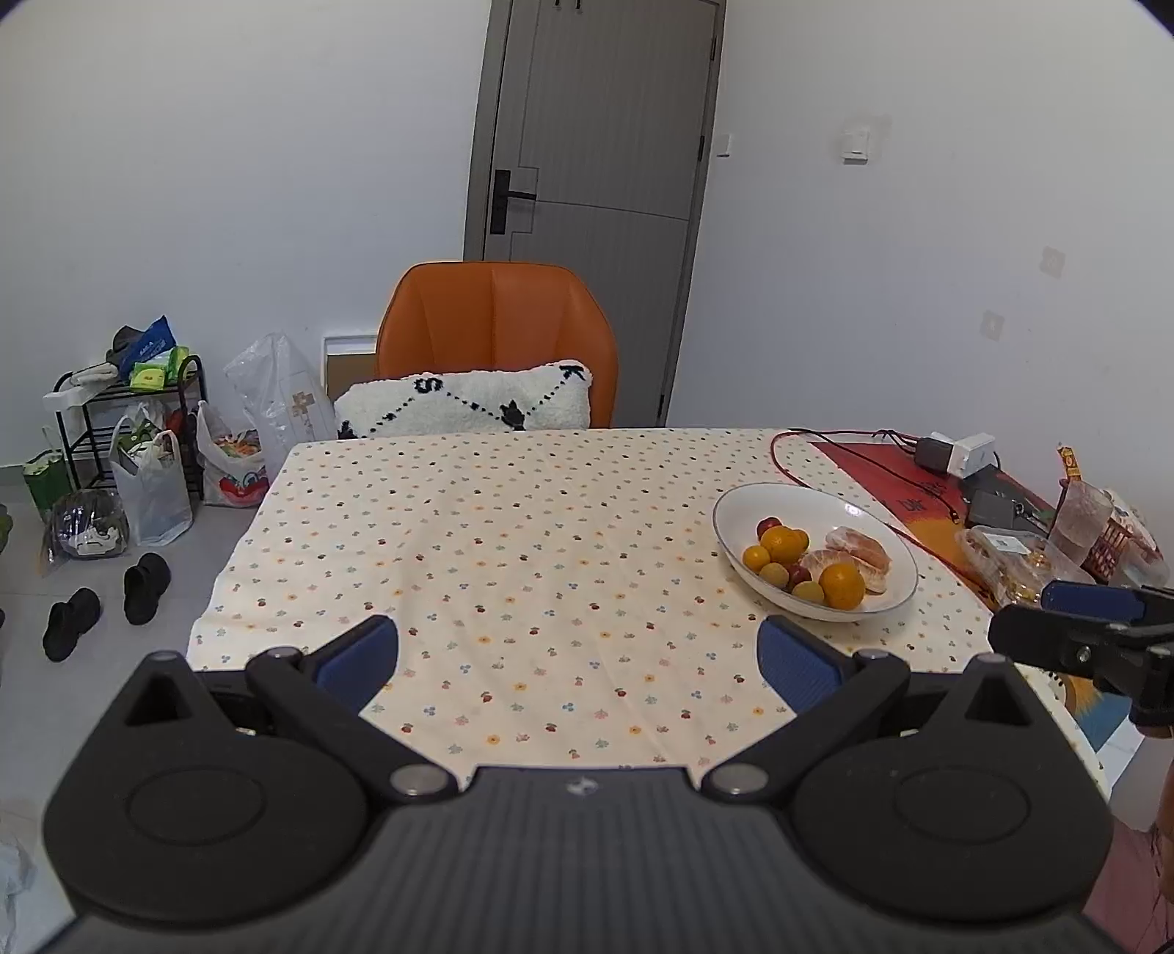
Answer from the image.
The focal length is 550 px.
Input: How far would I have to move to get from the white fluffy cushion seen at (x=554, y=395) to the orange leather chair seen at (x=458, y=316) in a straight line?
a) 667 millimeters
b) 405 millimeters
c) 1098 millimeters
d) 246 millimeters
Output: d)
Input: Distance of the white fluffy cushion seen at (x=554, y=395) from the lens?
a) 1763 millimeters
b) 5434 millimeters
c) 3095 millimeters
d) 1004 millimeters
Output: d)
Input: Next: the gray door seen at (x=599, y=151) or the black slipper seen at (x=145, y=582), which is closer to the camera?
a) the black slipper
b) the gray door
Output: a)
